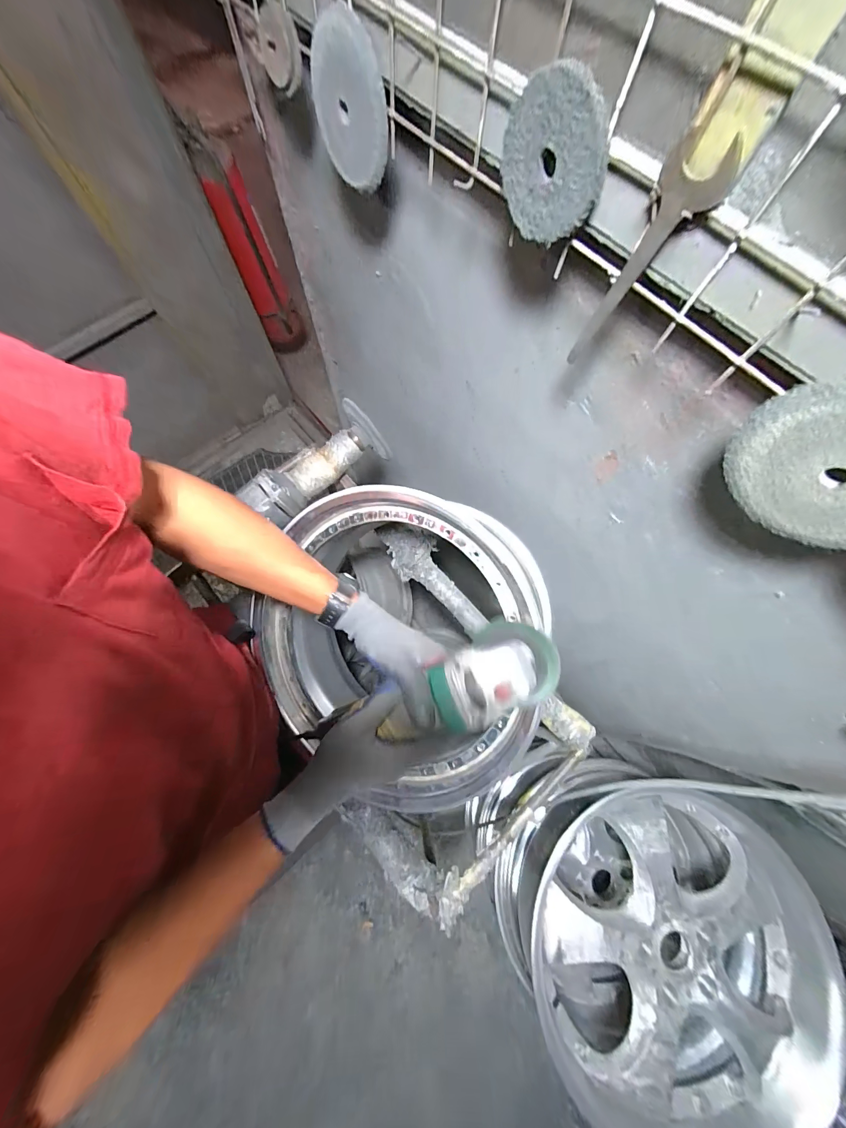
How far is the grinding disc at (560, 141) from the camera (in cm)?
27.5
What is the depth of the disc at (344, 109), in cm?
36.5
